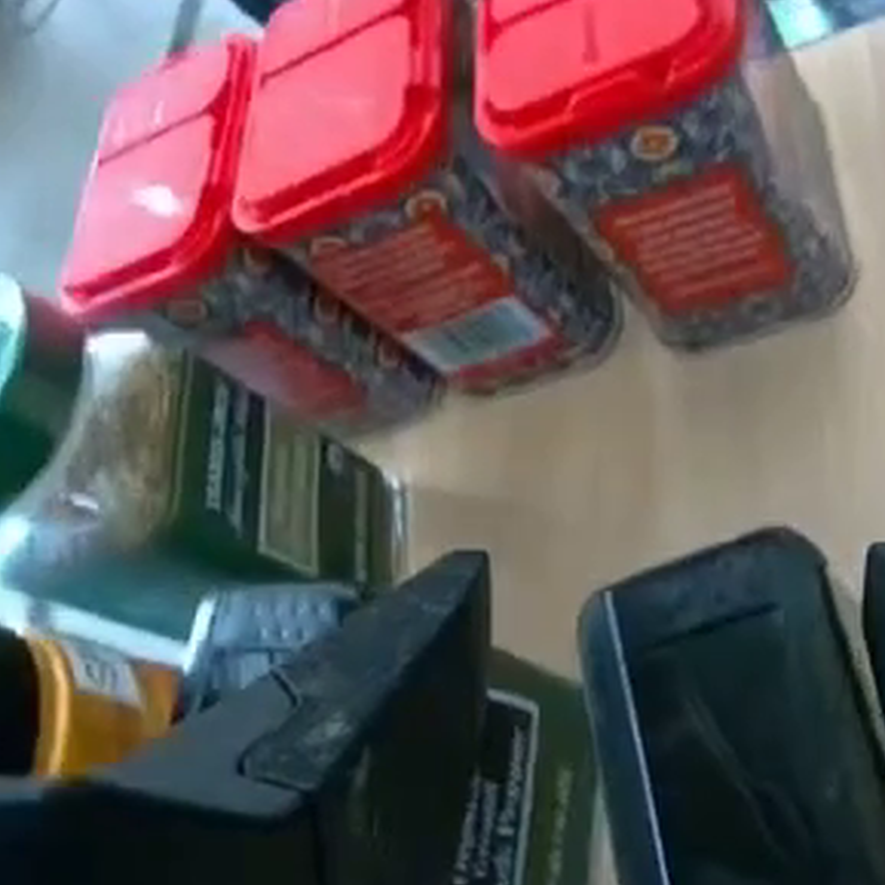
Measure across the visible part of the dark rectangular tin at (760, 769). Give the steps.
Actual size ~ 3.0 cm
Opposite edges: (606, 813), (877, 736)
Apparent size = sqrt((877 - 606)**2 + (813 - 736)**2) = 282 px
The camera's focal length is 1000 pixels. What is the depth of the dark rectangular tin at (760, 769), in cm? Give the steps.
Depth = focal length * actual size / apparent size = 1000 * 3.0 / 282 = 10.6 cm
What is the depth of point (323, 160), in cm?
18.5
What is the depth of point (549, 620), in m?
0.215
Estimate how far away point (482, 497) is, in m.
0.238
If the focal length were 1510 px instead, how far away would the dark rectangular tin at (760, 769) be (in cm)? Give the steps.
Depth = focal length * actual size / apparent size = 1510 * 3.0 / 282 = 16.1 cm
